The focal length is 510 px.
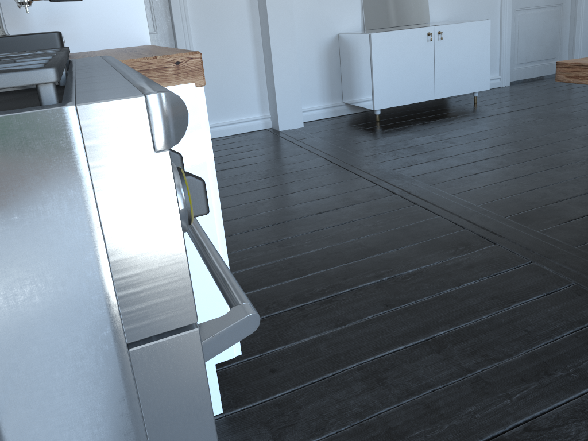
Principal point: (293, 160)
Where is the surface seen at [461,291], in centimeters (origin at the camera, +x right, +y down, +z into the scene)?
(56, 44, 168)

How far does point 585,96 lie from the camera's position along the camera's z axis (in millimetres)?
4479

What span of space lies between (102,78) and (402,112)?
13.8ft

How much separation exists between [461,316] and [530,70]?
15.4 feet

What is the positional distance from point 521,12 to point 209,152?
16.9ft

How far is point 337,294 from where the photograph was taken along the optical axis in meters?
1.74

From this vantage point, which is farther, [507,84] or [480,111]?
[507,84]

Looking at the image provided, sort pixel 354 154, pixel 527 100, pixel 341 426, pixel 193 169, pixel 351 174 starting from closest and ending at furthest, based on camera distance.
pixel 193 169 < pixel 341 426 < pixel 351 174 < pixel 354 154 < pixel 527 100

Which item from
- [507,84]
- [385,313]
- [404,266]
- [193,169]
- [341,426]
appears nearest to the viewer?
[193,169]

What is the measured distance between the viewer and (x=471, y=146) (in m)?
3.30

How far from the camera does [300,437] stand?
1.17 m

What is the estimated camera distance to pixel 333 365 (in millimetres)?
1390

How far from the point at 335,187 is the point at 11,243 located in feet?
8.18

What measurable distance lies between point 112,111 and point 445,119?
403cm

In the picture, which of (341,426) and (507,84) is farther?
(507,84)

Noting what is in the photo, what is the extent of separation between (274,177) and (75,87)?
2635 mm

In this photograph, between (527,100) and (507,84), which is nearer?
(527,100)

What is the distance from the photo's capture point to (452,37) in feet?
14.0

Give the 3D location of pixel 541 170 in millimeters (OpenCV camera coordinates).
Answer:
(1342, 54, 2744)

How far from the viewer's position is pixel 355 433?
3.81 ft

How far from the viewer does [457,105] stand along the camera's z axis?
459 cm

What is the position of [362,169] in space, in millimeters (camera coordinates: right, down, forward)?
(409, 53, 3036)

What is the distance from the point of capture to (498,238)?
2.02 meters
